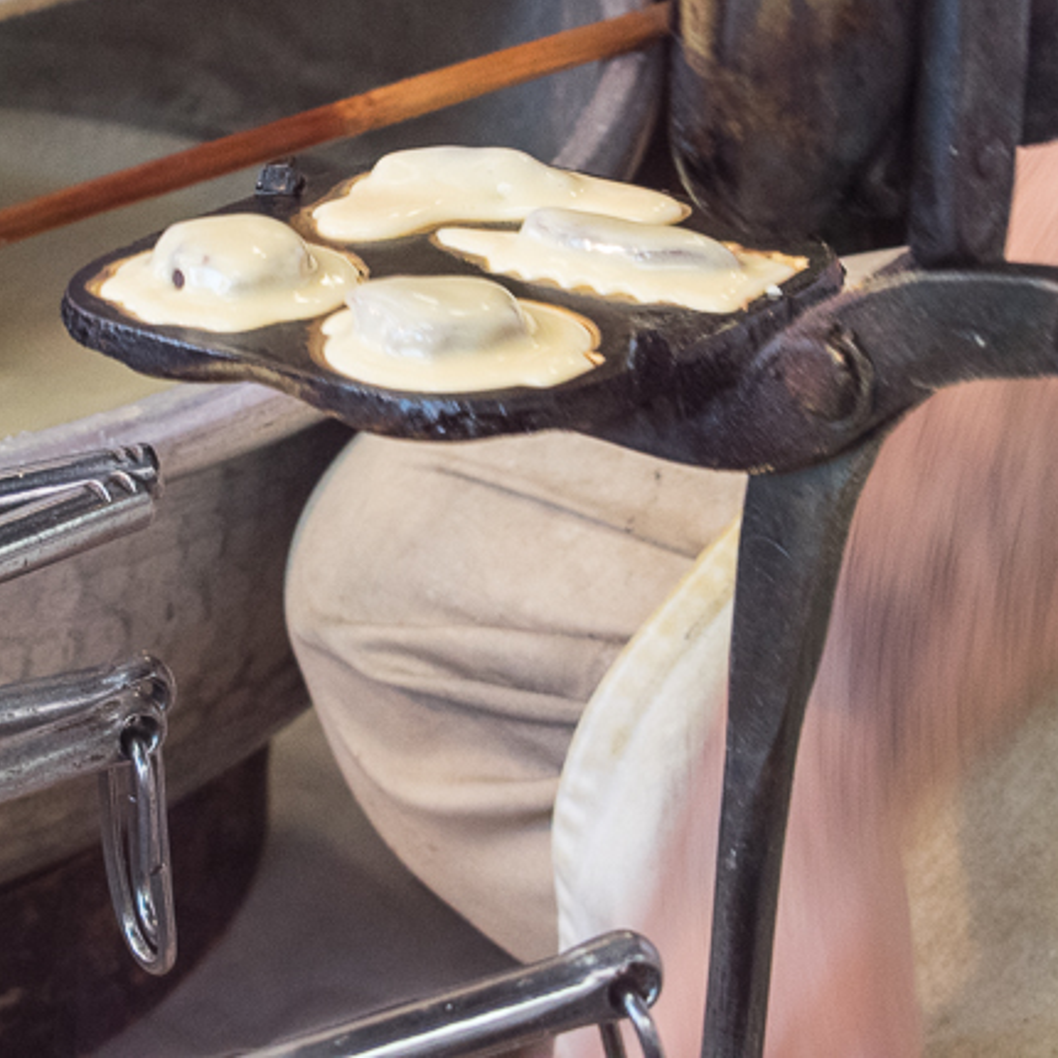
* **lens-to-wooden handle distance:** 660 mm.
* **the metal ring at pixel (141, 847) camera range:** 460 mm.
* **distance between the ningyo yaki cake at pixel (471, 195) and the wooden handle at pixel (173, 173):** 257 mm.
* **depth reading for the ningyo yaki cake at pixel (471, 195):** 411 mm.
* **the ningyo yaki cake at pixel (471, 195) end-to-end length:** 56 mm.
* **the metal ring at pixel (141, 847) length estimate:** 42 mm.
